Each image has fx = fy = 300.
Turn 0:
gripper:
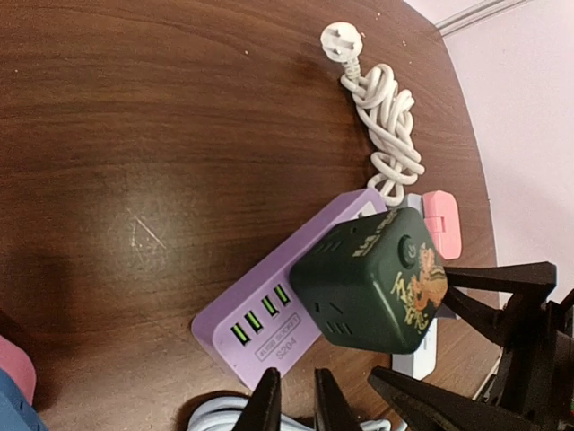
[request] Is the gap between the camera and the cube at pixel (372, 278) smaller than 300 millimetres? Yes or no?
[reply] yes
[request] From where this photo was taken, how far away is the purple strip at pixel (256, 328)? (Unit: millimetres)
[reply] Maybe 146 millimetres.
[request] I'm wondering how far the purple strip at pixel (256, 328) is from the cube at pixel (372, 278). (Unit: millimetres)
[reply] Approximately 66 millimetres.
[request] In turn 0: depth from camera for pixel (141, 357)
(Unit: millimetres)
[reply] About 135 millimetres from the camera.
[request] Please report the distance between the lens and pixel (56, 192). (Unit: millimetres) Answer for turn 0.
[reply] It's roughly 119 millimetres from the lens.
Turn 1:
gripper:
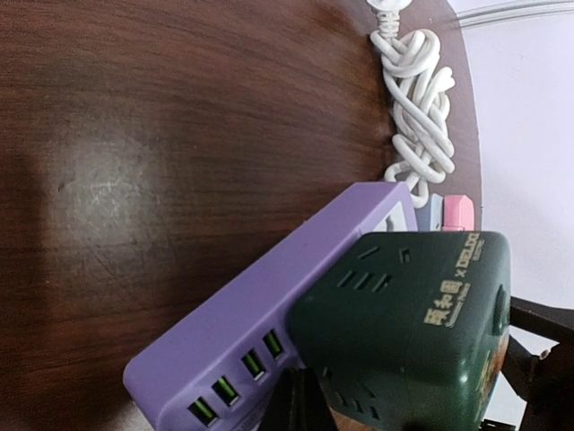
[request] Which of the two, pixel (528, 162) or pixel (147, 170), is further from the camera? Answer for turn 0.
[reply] Pixel (528, 162) is farther.
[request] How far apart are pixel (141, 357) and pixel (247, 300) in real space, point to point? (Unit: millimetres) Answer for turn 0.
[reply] It comes to 67 millimetres.
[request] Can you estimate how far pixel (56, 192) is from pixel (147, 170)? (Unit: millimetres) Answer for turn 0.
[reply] It's about 52 millimetres.
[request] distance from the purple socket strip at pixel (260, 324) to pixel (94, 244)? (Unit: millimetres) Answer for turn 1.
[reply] 56 millimetres
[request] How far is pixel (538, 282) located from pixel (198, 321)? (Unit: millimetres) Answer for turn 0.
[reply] It's about 185 millimetres.
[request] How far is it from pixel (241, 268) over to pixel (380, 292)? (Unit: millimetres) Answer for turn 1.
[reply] That's roughly 59 millimetres.
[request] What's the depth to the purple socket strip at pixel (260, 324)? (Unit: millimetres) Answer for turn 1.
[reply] I'd say 86 millimetres.
